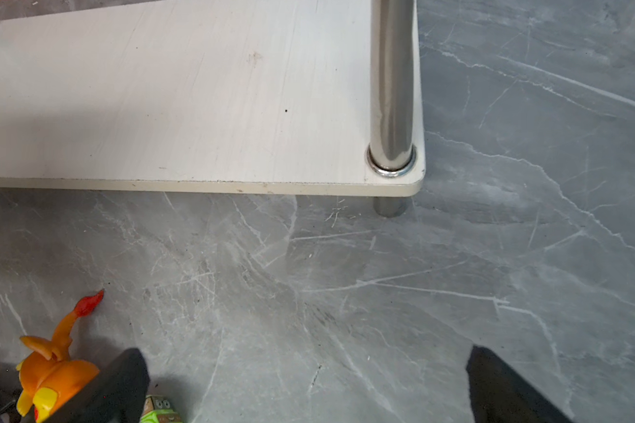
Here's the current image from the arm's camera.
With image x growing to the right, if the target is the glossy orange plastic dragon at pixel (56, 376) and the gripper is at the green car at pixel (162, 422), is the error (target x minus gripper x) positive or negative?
Negative
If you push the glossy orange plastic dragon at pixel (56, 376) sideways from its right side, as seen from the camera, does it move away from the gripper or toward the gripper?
Away from the gripper
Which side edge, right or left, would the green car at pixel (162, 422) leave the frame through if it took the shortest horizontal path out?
Left
